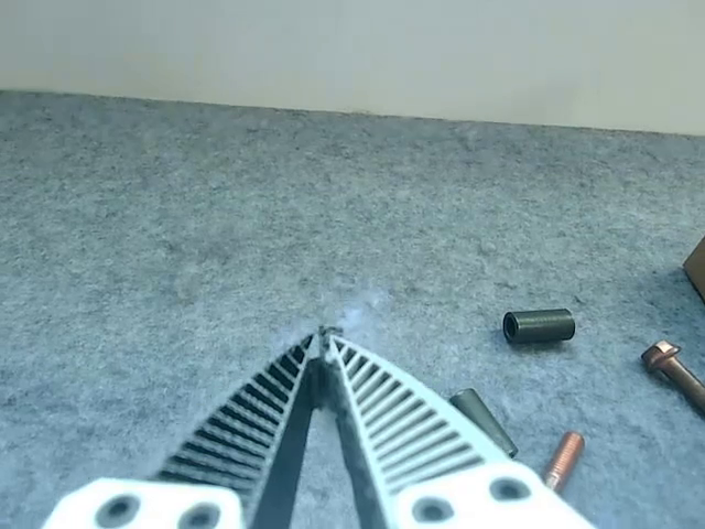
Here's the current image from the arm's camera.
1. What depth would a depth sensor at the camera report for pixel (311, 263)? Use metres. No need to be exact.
0.31 m
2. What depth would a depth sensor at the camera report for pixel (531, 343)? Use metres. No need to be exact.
0.27 m
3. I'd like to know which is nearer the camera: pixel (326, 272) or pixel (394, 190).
Pixel (326, 272)
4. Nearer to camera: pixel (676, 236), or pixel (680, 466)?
Pixel (680, 466)
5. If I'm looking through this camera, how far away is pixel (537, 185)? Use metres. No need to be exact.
0.39 m
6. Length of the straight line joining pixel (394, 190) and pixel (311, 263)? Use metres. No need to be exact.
0.10 m
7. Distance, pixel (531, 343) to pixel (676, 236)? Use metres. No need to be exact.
0.17 m
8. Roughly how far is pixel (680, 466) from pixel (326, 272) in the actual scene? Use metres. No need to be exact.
0.21 m
